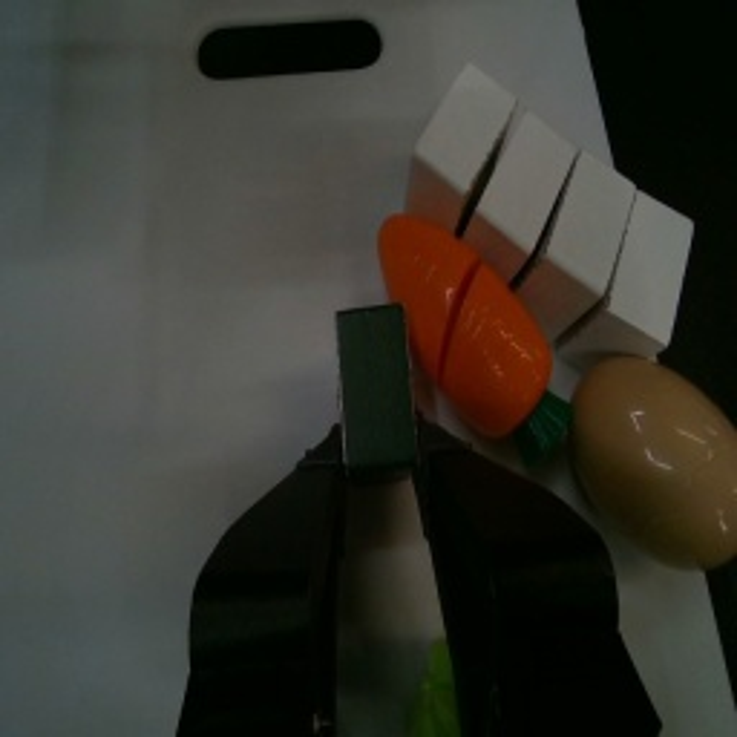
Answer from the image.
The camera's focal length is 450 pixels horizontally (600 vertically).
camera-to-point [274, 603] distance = 0.070 m
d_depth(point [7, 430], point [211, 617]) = 0.081 m
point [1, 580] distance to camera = 0.142 m
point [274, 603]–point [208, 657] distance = 0.012 m
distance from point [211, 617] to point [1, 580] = 0.119 m
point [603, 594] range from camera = 0.071 m
